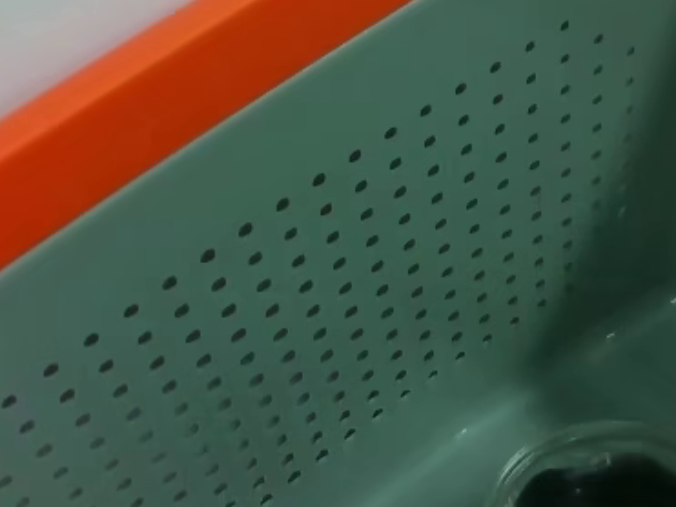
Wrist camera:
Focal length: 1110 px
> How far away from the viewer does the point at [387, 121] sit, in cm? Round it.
24 centimetres.
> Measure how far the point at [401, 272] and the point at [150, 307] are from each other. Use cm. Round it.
8 centimetres.
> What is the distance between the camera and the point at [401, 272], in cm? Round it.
28 centimetres.
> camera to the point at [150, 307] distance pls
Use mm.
227 millimetres.
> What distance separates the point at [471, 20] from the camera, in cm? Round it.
24 centimetres.
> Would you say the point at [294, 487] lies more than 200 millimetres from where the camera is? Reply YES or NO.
YES.
